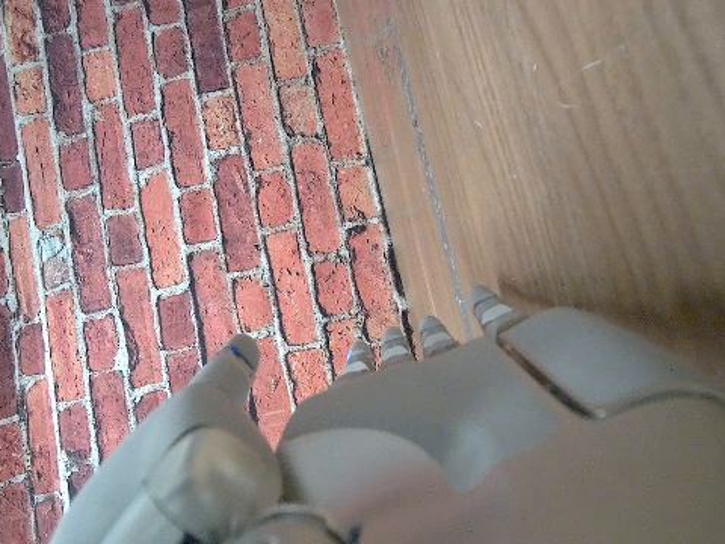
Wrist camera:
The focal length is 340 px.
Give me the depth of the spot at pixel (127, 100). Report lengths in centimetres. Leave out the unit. 58.5
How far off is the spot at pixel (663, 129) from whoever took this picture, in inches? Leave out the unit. 3.8
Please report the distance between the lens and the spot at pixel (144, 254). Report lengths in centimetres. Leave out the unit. 55.8
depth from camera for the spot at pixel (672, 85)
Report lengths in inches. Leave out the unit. 3.6
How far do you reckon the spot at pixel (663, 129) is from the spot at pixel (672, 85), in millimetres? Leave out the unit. 10
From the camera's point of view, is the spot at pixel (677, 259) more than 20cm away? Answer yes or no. No.
